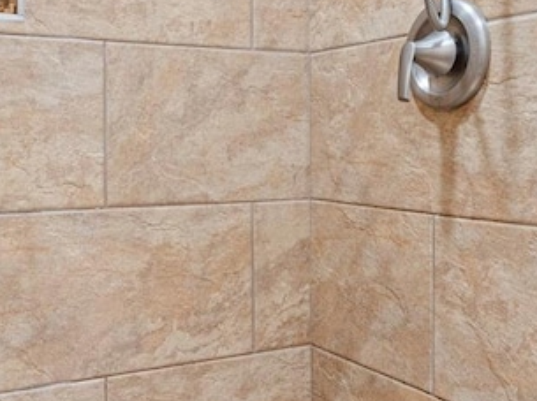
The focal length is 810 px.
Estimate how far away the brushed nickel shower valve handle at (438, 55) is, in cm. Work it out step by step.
Opposite edges: (453, 0), (453, 112)
Real span ≈ 16.9 cm
Apparent span = 112 - 0 = 112 px
Depth = focal length × real span / apparent span = 810 × 16.9 / 112 = 122.2 cm
